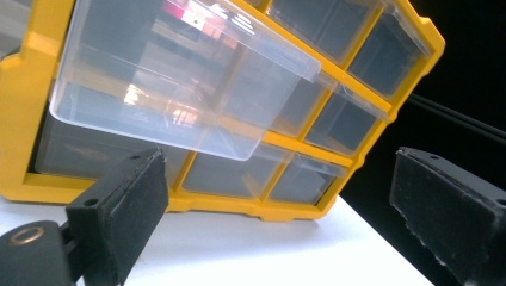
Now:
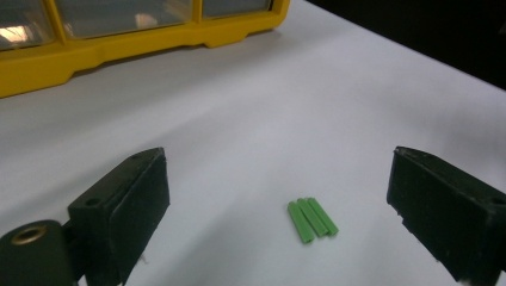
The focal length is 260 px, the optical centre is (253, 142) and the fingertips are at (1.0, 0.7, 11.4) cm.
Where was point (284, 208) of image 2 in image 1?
out of view
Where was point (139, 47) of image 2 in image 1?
[217, 206]
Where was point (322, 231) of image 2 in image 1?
out of view
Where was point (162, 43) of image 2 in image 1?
[233, 208]
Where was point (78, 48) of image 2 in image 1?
[181, 196]
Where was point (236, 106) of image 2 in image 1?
out of view
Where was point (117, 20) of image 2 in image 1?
[214, 186]
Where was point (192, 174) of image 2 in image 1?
out of view
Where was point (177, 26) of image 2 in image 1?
[247, 200]
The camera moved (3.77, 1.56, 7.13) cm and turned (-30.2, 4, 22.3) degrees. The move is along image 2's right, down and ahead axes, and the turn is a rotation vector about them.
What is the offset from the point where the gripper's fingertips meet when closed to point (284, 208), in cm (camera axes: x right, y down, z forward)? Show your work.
Match in image 1: out of view, so can't triangulate
Depth by eye: about 16.0 cm
Right of the camera = (x - centre x) * depth / focal length = (284 - 253) * 16.0 / 260 = 1.9 cm
Down from the camera = (y - centre y) * depth / focal length = (208 - 142) * 16.0 / 260 = 4.1 cm
From the fingertips = (right, down, depth) - fingertips = (1.9, 4.1, 16.0) - (1.0, 0.7, 11.4) = (0.9, 3.4, 4.6) cm
Between the fingers? no
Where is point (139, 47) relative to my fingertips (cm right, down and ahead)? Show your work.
Match in image 1: (217, 206)
Lens distortion: small
Corrected for the turn = (217, 206) rotated by (30.2, -4, -22.3) degrees = (199, 82)
Shift in x = 199 - 139 = 60 px
Pixels from centre = 199 - 253 = -54 px
Depth = (focal length * move right - pixels from centre * move ahead) / shift = (260 * 3.77 - (-54) * 7.13) / 60 = (980.2 - (-385.02)) / 60 = 1365.22 / 60 = 22.8 cm
Right of the camera: about -10.1 cm
Down from the camera: about -8.5 cm
From the fingertips = (right, down, depth) - fingertips = (-10.1, -8.5, 22.8) - (1.0, 0.7, 11.4) = (-11.1, -9.2, 11.4) cm
Between the fingers? no
